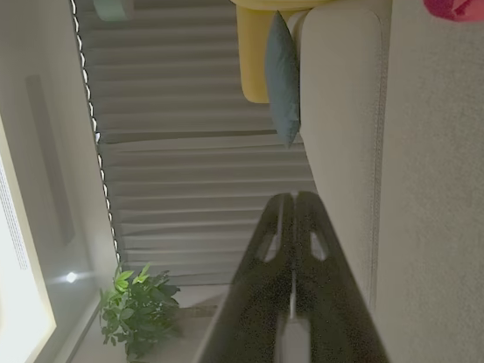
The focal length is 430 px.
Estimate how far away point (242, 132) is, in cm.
402.2
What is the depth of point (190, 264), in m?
4.433
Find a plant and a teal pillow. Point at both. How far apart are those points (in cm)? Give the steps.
Plant: pixel (139, 306), depth ~ 357.7 cm
Teal pillow: pixel (284, 73), depth ~ 177.0 cm
Difference in the image plane ~ 196.1 cm
Depth difference = 357.7 - 177.0 = 180.7 cm
Straight-line distance = sqrt(difference in the image plane**2 + depth difference**2) = sqrt(196.1**2 + 180.7**2) = 266.7 cm
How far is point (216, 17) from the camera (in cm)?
367.7
